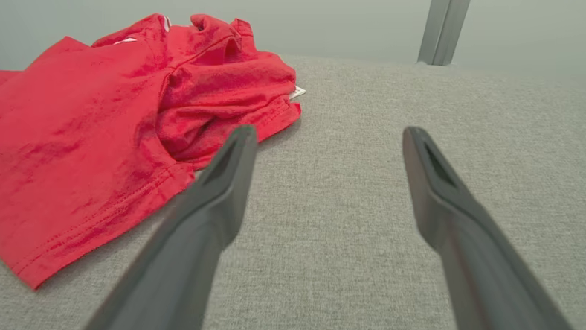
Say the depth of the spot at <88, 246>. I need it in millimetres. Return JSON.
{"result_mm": 220}
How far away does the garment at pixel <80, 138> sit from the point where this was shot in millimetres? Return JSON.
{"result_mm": 239}
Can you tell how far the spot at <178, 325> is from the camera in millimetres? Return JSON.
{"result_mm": 67}
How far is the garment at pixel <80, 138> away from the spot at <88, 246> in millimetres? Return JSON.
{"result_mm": 69}
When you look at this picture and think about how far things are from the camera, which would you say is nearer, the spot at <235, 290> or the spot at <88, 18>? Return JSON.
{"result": "spot at <235, 290>"}
